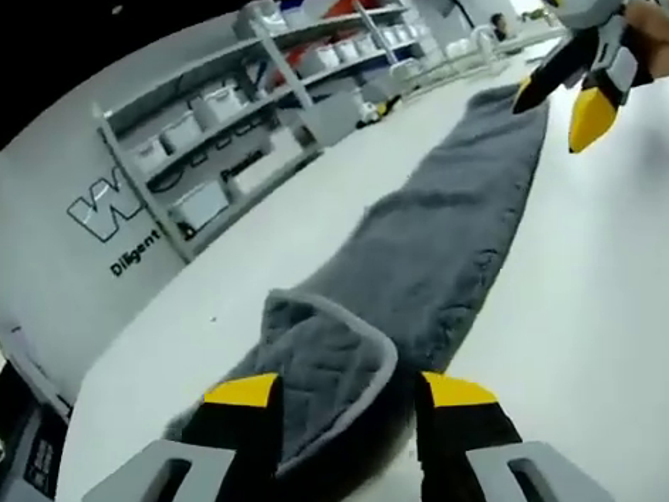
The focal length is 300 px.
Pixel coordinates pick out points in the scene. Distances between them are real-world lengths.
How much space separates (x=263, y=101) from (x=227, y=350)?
2298mm

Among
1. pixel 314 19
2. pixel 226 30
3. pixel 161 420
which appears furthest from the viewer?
pixel 314 19

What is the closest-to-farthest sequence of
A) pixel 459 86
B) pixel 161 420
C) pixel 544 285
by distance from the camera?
pixel 544 285, pixel 161 420, pixel 459 86

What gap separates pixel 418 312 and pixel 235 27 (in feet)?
10.611

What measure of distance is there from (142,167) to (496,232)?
2.220 m

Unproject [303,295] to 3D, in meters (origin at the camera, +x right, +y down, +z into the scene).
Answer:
(-0.024, 0.034, 0.233)

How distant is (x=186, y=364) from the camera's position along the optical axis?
32.3 centimetres

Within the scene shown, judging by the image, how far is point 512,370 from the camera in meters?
0.121

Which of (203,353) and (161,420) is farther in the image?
(203,353)

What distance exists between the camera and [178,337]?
41.6cm

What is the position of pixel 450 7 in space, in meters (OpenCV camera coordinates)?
(0.808, -1.728, 1.503)

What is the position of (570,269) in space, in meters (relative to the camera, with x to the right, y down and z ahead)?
(0.141, 0.012, 0.140)

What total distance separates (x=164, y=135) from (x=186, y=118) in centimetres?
21.2

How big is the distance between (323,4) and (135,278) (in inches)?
159.47

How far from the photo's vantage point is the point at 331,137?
220.0 cm

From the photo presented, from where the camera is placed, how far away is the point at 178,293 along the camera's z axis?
2.194 ft

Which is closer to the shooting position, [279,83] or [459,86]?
[459,86]

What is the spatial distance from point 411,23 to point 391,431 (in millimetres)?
5090

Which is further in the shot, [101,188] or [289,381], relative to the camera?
[101,188]

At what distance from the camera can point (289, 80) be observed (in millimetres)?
2200

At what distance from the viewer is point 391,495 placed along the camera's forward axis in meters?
0.102

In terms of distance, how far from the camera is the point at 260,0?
6.690ft

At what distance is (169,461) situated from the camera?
6.0 centimetres
